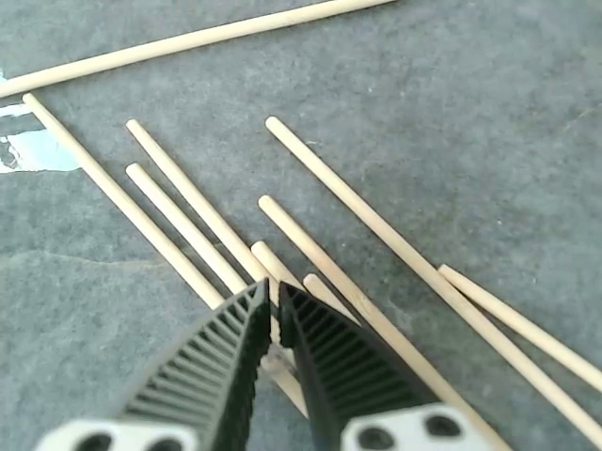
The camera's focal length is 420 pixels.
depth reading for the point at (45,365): 13.9 cm
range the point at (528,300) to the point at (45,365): 16.4 cm
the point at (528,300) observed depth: 14.9 cm
